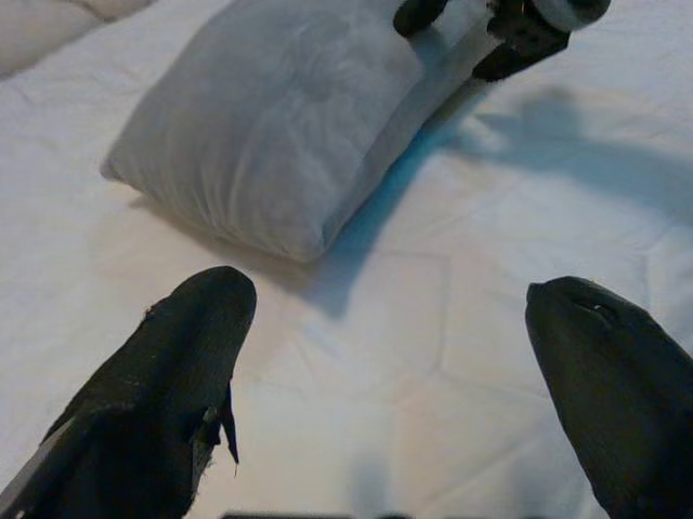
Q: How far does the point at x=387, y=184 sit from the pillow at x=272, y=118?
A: About 0.119 m
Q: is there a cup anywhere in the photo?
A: no, there's no cup in view.
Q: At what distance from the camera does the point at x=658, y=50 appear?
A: About 0.389 m
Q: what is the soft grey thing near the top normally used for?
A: resting your head on
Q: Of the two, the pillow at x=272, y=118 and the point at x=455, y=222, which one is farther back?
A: The point at x=455, y=222
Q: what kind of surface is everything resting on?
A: it's a white, quilted-looking fabric surface, like a bed cover.
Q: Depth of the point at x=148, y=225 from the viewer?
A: About 0.400 m
